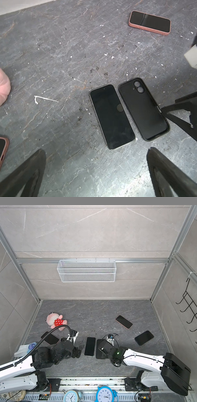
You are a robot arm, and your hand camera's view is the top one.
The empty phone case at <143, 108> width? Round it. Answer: 8 cm
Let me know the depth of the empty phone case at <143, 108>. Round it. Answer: 29 cm
